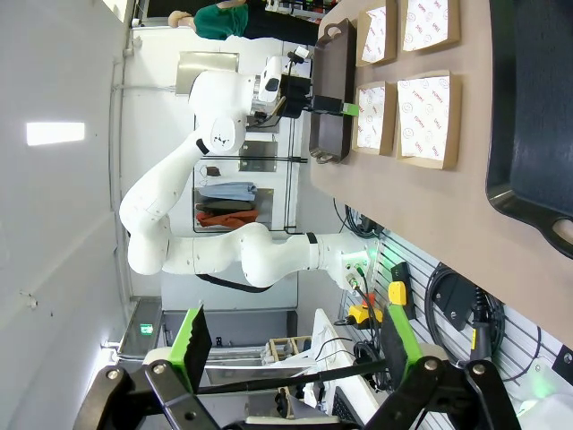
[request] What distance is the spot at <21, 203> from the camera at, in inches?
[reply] 65.5 inches.
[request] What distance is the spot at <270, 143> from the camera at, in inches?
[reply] 171.8 inches.
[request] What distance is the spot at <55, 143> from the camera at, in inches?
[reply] 84.5 inches.
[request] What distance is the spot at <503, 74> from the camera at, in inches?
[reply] 11.5 inches.
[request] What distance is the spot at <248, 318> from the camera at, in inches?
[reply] 188.4 inches.
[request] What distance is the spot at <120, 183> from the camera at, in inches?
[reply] 154.8 inches.
